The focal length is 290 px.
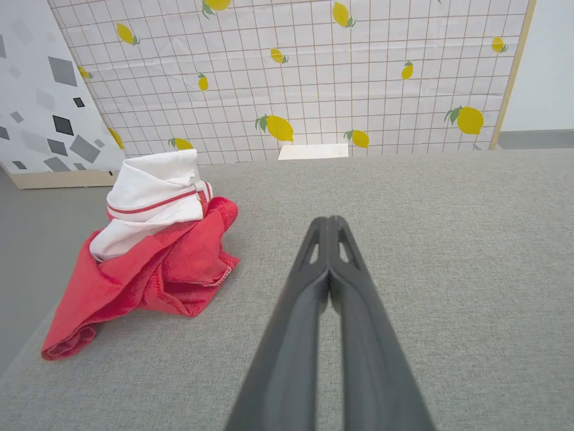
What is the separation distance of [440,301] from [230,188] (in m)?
0.292

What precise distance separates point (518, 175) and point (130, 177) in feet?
1.398

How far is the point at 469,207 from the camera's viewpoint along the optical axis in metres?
0.293

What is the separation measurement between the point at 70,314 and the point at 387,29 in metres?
0.844

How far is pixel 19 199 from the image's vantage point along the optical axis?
1.289m

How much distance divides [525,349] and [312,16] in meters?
0.811

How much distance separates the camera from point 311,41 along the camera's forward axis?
753 mm

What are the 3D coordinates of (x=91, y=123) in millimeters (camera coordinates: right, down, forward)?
(-654, -310, 1018)

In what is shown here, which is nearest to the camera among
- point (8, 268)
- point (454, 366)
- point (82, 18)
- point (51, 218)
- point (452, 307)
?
point (454, 366)

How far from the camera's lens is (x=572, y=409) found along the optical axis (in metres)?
0.154

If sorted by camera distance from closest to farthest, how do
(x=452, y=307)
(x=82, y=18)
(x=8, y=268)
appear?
(x=452, y=307)
(x=82, y=18)
(x=8, y=268)

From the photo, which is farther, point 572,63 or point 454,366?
point 572,63

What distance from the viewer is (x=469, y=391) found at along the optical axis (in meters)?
0.173

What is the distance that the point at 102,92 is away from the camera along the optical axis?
937 millimetres

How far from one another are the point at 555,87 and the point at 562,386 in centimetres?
117.2

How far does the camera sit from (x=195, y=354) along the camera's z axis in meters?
0.231

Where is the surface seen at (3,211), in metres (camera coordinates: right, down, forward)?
(-1.134, -0.018, 1.228)

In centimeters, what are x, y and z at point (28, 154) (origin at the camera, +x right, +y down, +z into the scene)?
(-97.7, -23.1, 115.7)

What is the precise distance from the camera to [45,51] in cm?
87.3

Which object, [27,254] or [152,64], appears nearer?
[152,64]

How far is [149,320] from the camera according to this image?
0.262 m

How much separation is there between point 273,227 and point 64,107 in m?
1.047

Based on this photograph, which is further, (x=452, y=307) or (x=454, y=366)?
(x=452, y=307)
